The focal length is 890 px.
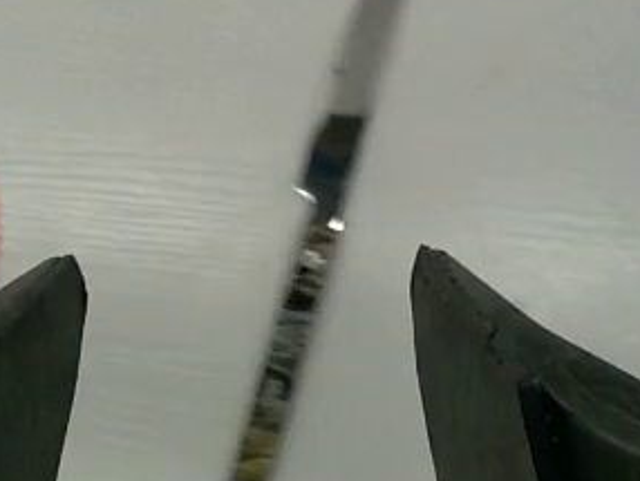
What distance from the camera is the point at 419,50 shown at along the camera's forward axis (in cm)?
32.0

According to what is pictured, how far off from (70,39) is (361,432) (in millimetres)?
181

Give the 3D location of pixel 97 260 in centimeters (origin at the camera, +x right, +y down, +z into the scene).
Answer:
(-8.3, 0.7, 32.7)

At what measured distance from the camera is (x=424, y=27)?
320 millimetres

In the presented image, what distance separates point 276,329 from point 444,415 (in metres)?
0.20

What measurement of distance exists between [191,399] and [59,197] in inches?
3.51

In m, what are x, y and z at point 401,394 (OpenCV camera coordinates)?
(0.028, 0.054, 0.319)

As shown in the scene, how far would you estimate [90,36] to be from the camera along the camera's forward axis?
328mm

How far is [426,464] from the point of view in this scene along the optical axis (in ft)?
1.04

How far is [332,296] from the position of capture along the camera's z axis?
321 millimetres

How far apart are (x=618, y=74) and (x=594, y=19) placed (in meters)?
0.02

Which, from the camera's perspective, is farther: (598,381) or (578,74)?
(578,74)

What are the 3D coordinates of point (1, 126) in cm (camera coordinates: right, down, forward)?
(-12.2, -4.4, 33.0)

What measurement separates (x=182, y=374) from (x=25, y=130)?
0.358 ft

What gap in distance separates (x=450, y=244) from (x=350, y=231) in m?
0.04

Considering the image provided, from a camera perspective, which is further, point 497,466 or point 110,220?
point 110,220

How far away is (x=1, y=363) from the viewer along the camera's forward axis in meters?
0.11

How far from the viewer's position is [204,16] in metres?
0.33

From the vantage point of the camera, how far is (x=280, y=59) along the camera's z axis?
32.3 centimetres

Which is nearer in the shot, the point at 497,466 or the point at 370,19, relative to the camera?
the point at 497,466

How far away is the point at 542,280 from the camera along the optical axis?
316 millimetres
